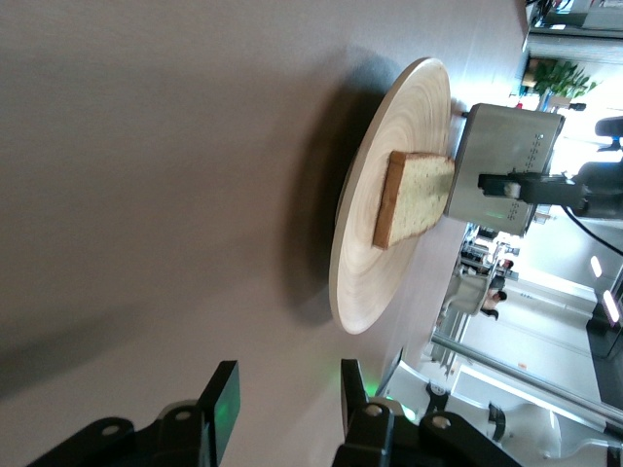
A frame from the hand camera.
Ignoring sideways offset, the plate at (371, 263) is ahead of the fingertips along the gripper's pointing direction by 31.2 cm.
The planar move that aligns the end effector with the plate at (371, 263) is 8.1 cm to the right and 0.3 cm up.
